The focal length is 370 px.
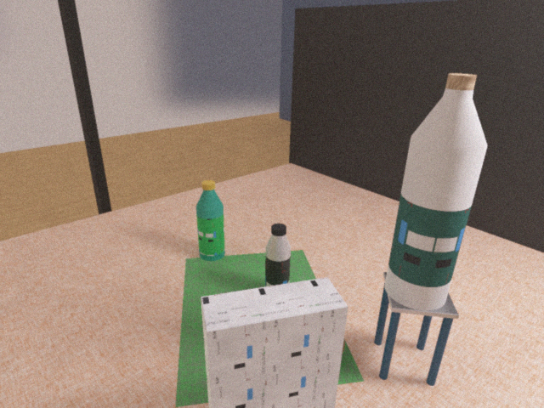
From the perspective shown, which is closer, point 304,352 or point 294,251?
point 304,352

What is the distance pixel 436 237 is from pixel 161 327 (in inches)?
19.58

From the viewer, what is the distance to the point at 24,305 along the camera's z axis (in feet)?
2.387

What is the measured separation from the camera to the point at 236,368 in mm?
426

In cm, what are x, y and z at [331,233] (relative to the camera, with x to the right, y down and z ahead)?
(16.5, 8.1, 102.1)

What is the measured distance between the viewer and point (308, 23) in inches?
51.80

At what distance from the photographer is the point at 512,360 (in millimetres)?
626

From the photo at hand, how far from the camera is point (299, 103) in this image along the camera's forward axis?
1.450 m

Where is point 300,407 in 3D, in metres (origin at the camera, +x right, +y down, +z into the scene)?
(0.037, 0.267, 0.485)

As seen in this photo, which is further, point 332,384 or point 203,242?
point 203,242

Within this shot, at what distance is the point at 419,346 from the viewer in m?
0.642

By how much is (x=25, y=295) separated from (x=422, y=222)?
770 mm

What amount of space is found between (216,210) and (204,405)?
1.338 ft

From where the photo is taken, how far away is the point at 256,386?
1.465ft

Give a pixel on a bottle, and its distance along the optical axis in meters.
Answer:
(277,257), 0.717 meters

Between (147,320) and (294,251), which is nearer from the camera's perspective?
(147,320)

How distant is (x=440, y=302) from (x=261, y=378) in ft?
0.893

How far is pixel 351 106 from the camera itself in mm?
1273
